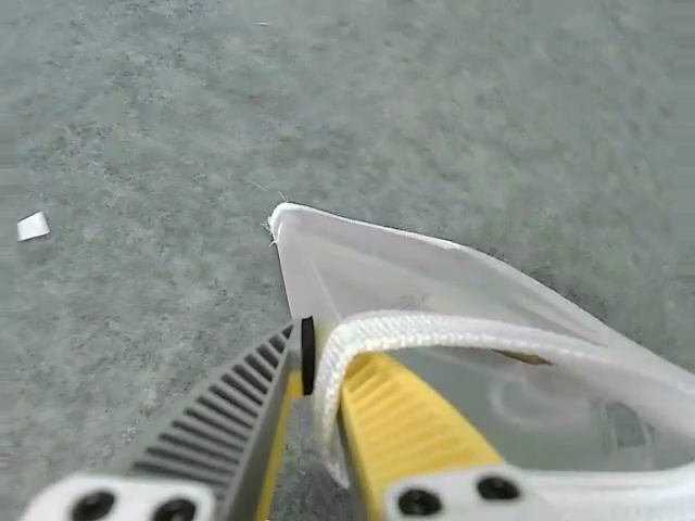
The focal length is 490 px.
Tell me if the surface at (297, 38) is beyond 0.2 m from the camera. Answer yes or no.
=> Yes
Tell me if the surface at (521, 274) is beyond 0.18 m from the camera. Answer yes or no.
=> Yes
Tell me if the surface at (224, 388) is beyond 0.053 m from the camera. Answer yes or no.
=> Yes
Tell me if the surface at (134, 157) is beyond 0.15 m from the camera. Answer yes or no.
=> Yes
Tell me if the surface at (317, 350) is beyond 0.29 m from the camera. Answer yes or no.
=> No
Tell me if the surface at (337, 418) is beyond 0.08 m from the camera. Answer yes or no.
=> Yes
